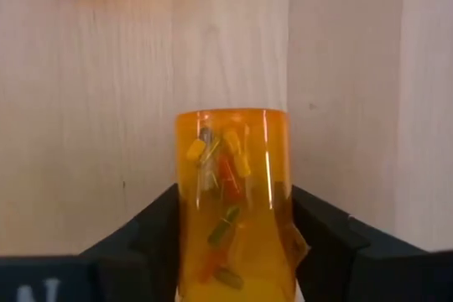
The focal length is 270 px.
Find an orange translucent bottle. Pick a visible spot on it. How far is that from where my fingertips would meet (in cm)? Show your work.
Where the fingertips would meet: pixel (234, 198), depth ≈ 10.9 cm
Orange translucent bottle: pixel (231, 193), depth ≈ 8.1 cm
Forward = object depth - fingertip depth = 8.1 - 10.9 = -2.8 cm
Right of the fingertips ≈ -0.3 cm
Down from the fingertips ≈ -0.6 cm
Total distance = √(forward² + right² + down²) = √((-2.8)² + (-0.3)² + (-0.6)²) = 2.9 cm
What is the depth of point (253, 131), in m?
0.084
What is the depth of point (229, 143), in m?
0.083
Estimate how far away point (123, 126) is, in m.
0.109
